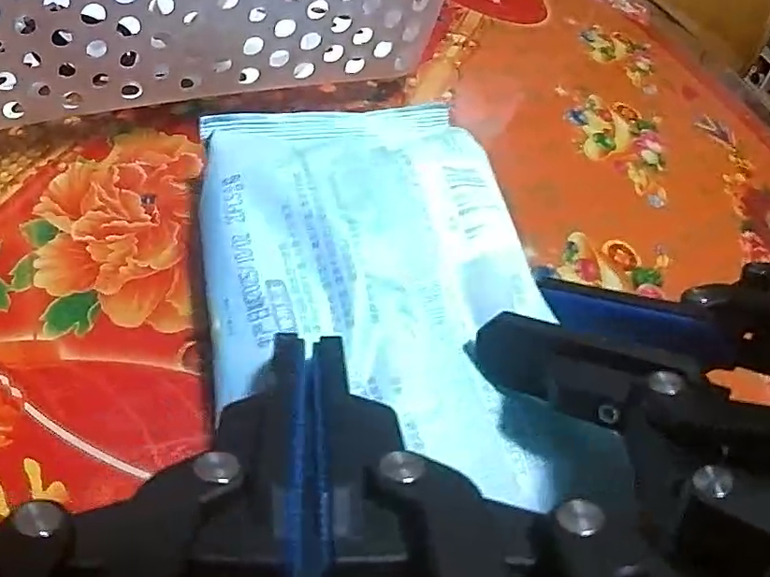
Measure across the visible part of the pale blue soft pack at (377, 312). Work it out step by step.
True size: about 8.8 cm
Endpoints: (210, 320), (545, 304)
Apparent size = sqrt((545 - 210)^2 + (320 - 304)^2) = 335 px
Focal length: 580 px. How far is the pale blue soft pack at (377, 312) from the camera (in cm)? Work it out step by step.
Distance = focal length * true size / apparent size = 580 * 8.8 / 335 = 15.2 cm
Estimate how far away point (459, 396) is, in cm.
12.7
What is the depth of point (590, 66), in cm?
31.8
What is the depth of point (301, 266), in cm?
14.8
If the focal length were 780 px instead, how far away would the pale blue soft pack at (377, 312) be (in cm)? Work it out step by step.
Distance = focal length * true size / apparent size = 780 * 8.8 / 335 = 20.5 cm
